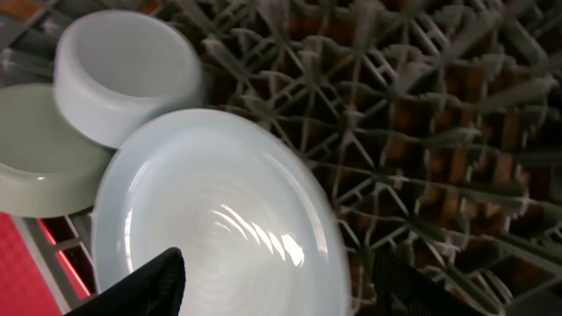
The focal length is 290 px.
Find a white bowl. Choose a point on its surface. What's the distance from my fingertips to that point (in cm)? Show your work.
Where the fingertips would meet: pixel (277, 261), depth ≈ 9.5 cm
White bowl: pixel (129, 75), depth ≈ 21.1 cm
Forward = object depth - fingertip depth = 21.1 - 9.5 = 11.6 cm
Right of the fingertips ≈ -11.1 cm
Down from the fingertips ≈ -9.6 cm
Straight-line distance = √(forward² + right² + down²) = √(11.6² + (-11.1)² + (-9.6)²) = 18.7 cm
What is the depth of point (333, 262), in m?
0.139
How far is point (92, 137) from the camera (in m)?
0.216
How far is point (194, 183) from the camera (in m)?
0.183
